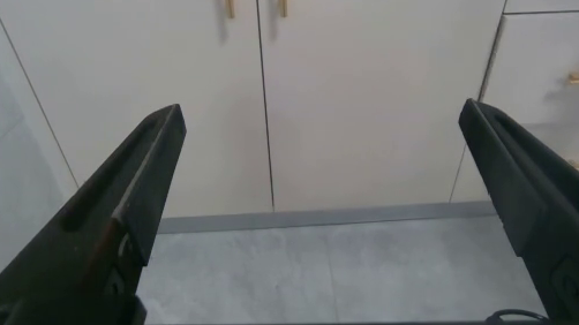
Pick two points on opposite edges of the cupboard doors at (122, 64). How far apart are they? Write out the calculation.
Actual size ~ 39.0 cm
Edge pixels: (25, 72), (259, 54)
Size in the image = sqrt((259 - 25)**2 + (72 - 54)**2) = 235 px
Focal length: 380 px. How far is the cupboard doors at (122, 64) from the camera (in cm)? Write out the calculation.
Distance = focal length * actual size / size in the image = 380 * 39.0 / 235 = 63.1 cm
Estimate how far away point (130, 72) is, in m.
0.635
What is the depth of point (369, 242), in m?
0.959
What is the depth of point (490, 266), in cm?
89.9
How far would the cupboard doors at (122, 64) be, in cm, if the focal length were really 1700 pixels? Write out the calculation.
Distance = focal length * actual size / size in the image = 1700 * 39.0 / 235 = 282.1 cm
